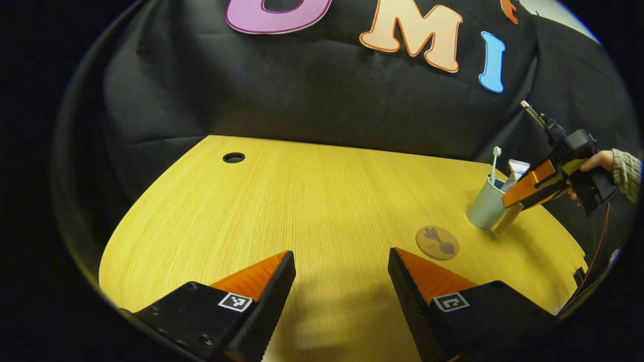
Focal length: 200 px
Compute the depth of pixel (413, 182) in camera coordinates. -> 441 mm
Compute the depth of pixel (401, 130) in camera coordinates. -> 539 mm
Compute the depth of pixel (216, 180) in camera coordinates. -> 343 mm
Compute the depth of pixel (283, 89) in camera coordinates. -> 439 mm
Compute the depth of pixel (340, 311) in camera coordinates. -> 174 mm
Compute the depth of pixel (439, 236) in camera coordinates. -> 287 mm
